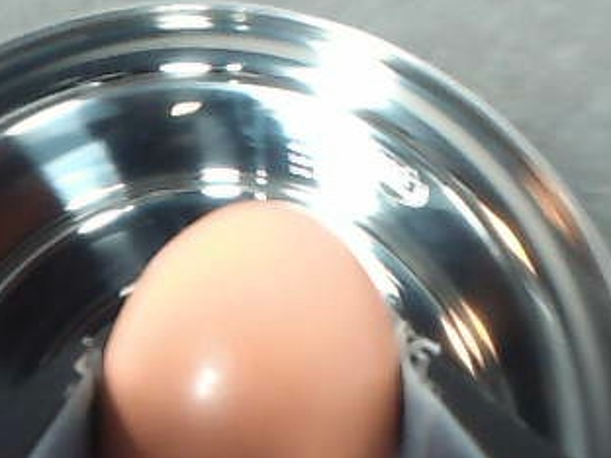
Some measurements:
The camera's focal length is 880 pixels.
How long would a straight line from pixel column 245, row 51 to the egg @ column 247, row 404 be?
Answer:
roughly 156 mm
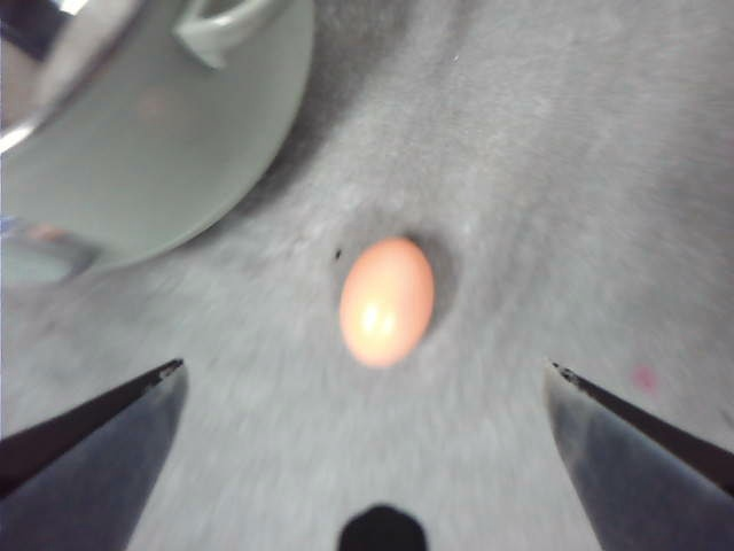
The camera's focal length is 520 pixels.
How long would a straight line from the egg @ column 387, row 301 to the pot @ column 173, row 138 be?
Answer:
roughly 110 mm
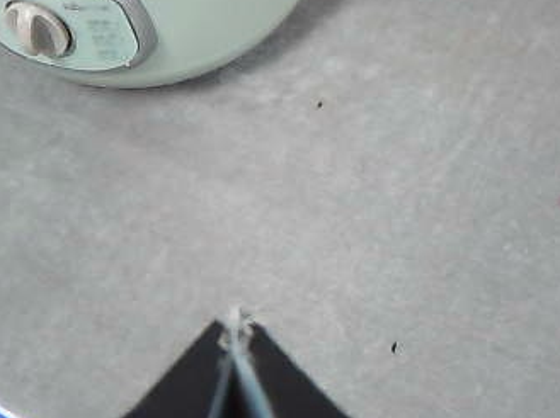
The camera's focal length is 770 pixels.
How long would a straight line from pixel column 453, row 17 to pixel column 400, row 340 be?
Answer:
roughly 225 mm
